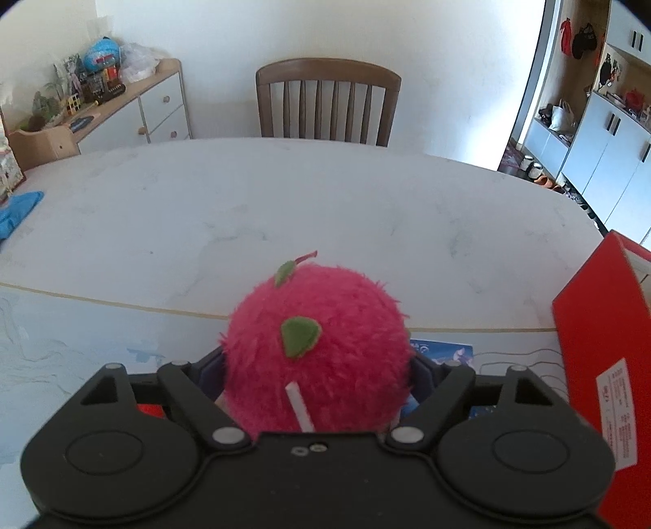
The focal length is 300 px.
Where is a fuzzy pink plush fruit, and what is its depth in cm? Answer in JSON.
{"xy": [324, 331], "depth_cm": 11.5}
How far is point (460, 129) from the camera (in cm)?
97.6
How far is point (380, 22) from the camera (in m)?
0.697
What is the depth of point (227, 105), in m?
0.943
